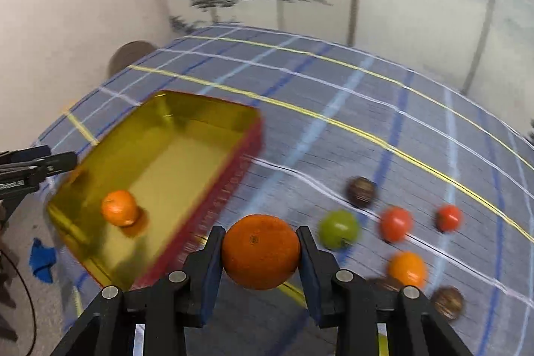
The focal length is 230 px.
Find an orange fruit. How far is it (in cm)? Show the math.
Location: (260, 247)
Opposite edges: (221, 252), (300, 252)
Size in the image = 300 − 221 = 79 px
Physical size ≈ 3.6 cm
Depth = focal length × physical size / size in the image = 230 × 3.6 / 79 = 10.5 cm
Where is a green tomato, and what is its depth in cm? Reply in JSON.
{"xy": [339, 227], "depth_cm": 17.5}
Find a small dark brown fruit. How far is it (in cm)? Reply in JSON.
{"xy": [359, 188], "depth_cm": 20.9}
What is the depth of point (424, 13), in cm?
48.1
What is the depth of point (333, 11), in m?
0.728
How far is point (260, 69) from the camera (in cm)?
41.5
